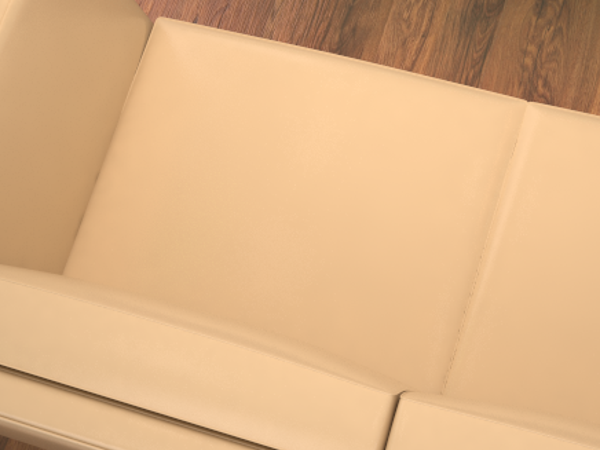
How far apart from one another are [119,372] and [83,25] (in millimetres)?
744

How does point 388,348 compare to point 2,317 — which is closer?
point 2,317

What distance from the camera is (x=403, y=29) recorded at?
2786 millimetres

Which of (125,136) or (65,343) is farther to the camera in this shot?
(125,136)

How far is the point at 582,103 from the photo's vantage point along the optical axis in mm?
2645

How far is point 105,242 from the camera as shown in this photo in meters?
2.31

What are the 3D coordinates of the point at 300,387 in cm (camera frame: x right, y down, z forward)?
(0, 23, 170)

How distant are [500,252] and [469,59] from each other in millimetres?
714

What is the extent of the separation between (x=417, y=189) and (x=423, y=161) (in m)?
0.05

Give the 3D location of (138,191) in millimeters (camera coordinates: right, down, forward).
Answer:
(-304, -62, 2321)

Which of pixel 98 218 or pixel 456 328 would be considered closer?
pixel 456 328

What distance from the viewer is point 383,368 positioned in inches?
84.0

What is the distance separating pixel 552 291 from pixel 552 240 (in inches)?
3.7

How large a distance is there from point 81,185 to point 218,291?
1.12 feet

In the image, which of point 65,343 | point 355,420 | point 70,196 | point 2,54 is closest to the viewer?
point 355,420

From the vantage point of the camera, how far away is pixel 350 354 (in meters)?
2.15

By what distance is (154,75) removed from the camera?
239cm

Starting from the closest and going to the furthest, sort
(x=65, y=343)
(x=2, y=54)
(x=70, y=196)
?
(x=65, y=343)
(x=2, y=54)
(x=70, y=196)

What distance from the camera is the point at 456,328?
2138 mm

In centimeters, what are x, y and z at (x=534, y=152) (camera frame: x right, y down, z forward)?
(43, -13, 219)

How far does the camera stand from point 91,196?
2.36 metres

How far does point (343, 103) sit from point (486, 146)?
28 centimetres

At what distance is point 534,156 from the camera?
2.19 meters
